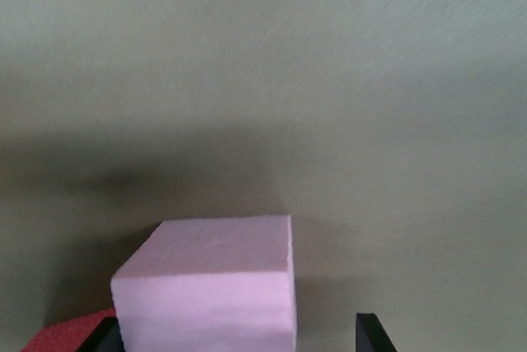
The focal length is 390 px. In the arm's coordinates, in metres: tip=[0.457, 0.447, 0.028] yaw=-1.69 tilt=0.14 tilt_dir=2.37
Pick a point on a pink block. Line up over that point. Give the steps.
Pink block: pixel (210, 324)
Going straight down, the gripper lands at: (241, 322)
Gap right in the image ≈ -0.006 m
Gap up in the image ≈ 0.019 m
Image right, in the arm's axes = (cos(yaw), sin(yaw)) = (cos(-1.69), sin(-1.69)) = (-0.119, -0.993)
Image up, in the arm's axes = (-sin(yaw), cos(yaw)) = (0.993, -0.119)
Move = gap right × image right + gap up × image up = -0.006 × (-0.119, -0.993) + 0.019 × (0.993, -0.119) = (0.020, 0.004) m
Target = tip + move = (0.457, 0.447) + (0.020, 0.004) = (0.477, 0.451) m
Distance to move = √(0.020² + 0.004²) = 0.02040 m
Lined up to begin with (within 0.02 m)? 0.02040 ≥ 0.02, so no
